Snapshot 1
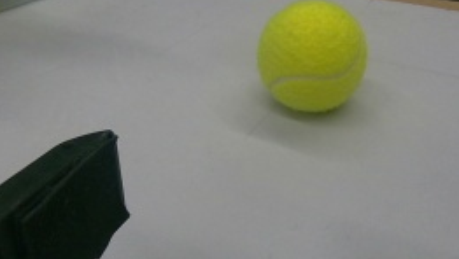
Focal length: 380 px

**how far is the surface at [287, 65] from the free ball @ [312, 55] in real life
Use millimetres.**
About 15mm apart.

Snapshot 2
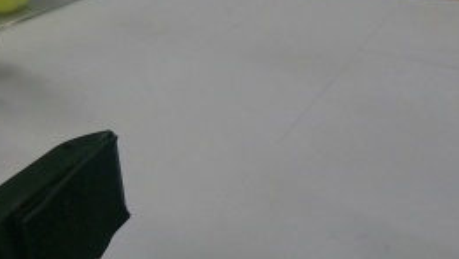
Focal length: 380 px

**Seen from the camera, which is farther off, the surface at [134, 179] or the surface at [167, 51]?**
The surface at [167, 51], by depth.

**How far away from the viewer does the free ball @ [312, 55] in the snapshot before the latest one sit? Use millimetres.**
It's about 198mm away.

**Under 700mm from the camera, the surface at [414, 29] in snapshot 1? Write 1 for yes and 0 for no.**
1

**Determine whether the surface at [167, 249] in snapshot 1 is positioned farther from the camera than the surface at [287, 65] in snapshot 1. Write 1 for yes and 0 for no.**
0

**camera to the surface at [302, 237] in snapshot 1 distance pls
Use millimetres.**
Maybe 164mm.

